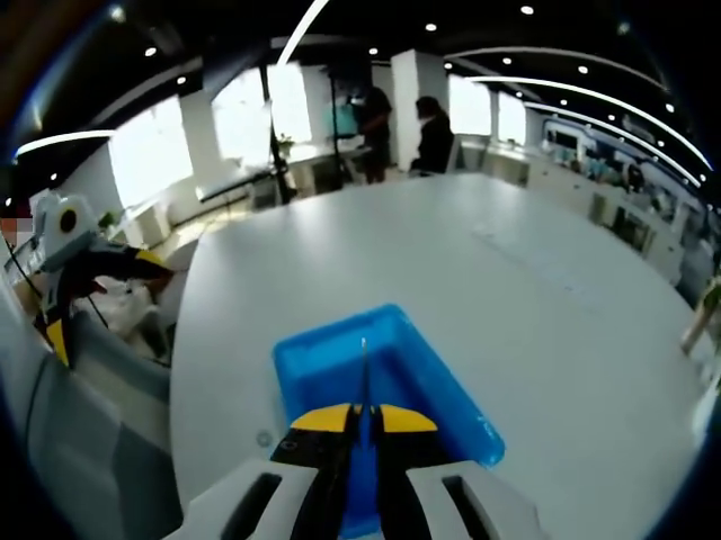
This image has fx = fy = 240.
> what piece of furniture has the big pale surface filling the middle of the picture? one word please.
table
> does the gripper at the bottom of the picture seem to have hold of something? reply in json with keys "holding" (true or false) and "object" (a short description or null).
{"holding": true, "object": "thin, pointed needle-like item"}
> Is the spot at (282, 252) farther from the camera than the blue container at pixel (383, 383), or is it the other way around?
The spot at (282, 252) is more distant.
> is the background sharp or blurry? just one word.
blurry
